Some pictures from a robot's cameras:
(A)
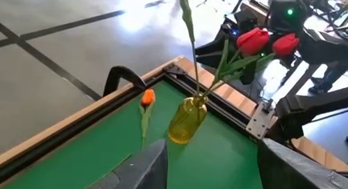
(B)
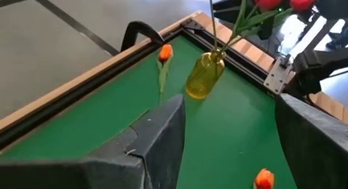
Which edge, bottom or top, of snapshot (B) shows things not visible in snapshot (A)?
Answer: bottom
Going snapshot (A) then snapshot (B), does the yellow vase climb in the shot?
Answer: yes
